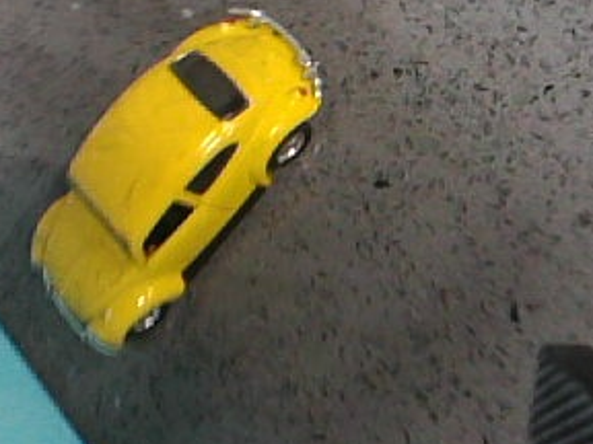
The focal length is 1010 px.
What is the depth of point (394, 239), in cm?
28.6
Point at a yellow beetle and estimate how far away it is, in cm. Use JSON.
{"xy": [188, 146], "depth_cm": 27.6}
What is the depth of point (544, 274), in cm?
26.6
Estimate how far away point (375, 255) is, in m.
0.29
